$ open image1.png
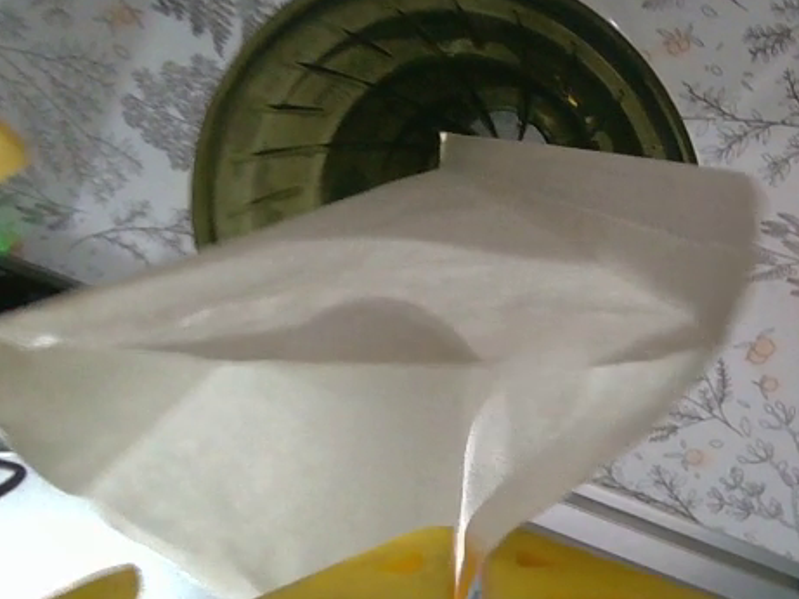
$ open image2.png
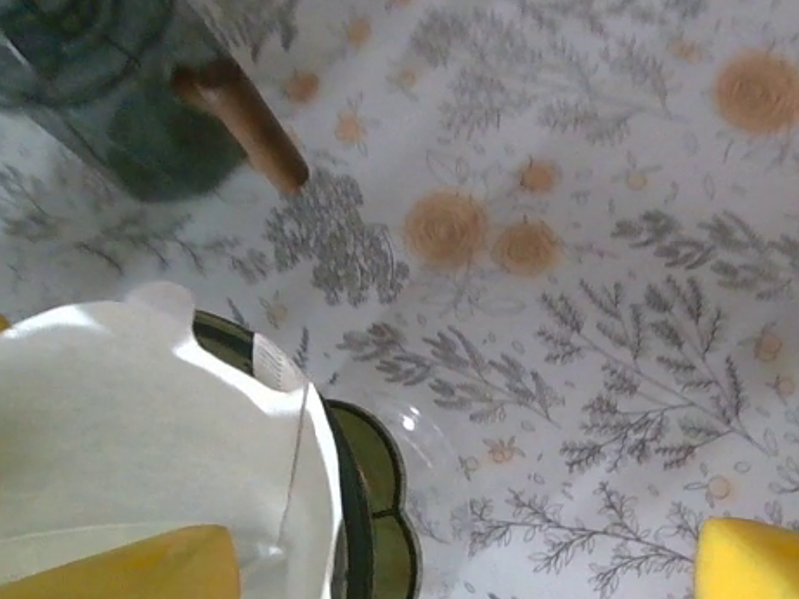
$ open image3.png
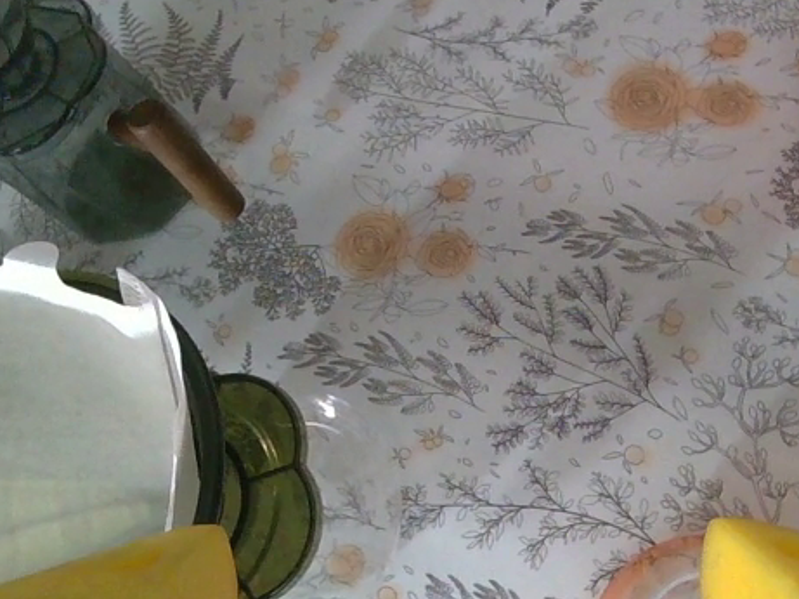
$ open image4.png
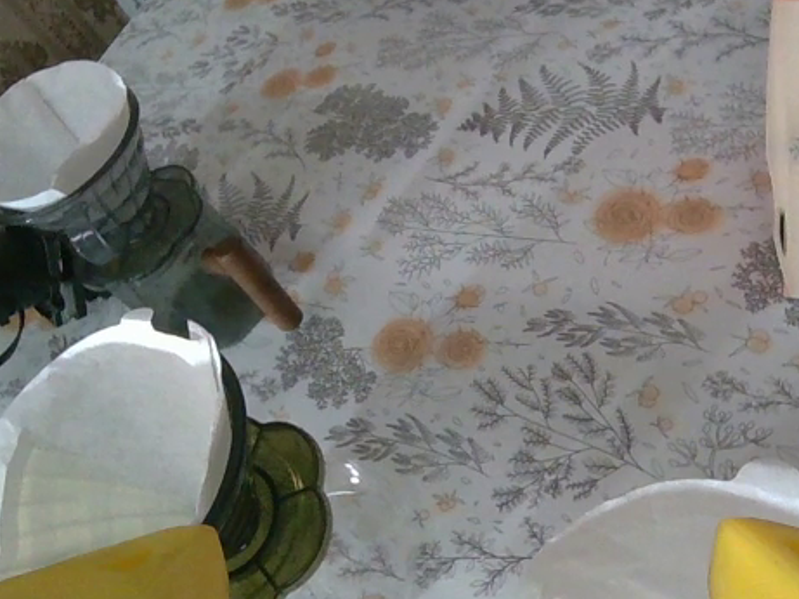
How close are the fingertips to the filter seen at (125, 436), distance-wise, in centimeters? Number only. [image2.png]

10.1

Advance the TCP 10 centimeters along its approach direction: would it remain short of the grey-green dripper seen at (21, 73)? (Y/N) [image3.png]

Y

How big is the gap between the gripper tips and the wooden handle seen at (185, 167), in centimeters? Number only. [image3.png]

28.4

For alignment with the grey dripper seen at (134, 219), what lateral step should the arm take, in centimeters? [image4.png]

19.1 left

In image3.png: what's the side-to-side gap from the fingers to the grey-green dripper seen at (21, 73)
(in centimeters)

18.9 left

